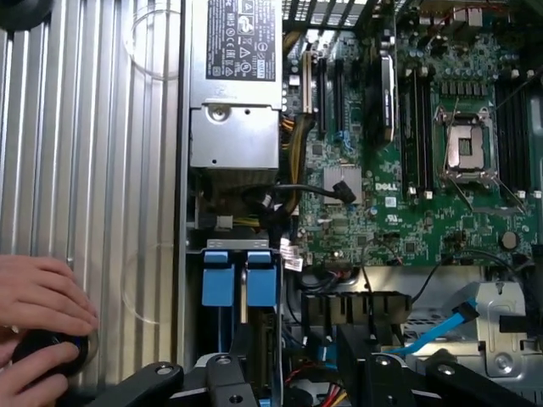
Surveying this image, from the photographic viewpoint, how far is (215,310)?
0.268 m

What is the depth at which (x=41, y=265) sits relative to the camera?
1.148 feet

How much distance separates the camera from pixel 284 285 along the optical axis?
38.8 cm

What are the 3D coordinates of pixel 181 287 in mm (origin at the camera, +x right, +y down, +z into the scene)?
(-60, 53, 224)

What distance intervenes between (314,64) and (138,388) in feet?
1.268

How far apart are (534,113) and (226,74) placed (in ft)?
1.326

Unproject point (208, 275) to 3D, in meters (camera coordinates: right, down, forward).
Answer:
(-0.045, 0.048, 0.238)

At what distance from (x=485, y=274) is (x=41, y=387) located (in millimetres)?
500

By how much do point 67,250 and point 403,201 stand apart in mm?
401

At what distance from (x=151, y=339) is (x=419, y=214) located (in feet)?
1.146

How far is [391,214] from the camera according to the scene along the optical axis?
395 millimetres

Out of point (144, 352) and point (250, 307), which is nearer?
point (250, 307)

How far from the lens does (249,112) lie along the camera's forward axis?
241mm

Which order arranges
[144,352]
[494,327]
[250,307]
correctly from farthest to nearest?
[144,352] → [494,327] → [250,307]

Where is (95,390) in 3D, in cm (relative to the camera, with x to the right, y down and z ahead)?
(-20.1, 21.0, 37.7)

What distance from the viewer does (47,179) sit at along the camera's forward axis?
1.290 feet

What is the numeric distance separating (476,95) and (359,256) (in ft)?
0.823

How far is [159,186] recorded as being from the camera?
40.2 centimetres

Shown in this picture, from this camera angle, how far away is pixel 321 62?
0.396m

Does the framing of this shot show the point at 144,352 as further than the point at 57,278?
Yes

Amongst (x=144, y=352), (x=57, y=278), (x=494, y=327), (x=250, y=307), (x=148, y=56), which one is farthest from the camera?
(x=148, y=56)

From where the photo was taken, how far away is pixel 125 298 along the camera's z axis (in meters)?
0.388

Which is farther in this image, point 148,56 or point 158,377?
point 148,56
